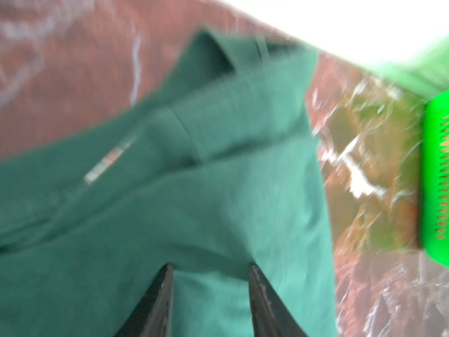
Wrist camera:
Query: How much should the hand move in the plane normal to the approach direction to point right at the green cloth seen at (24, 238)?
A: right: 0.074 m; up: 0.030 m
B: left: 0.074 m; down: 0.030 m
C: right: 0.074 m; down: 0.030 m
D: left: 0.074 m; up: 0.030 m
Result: D
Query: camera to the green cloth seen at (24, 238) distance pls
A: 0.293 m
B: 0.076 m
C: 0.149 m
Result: B
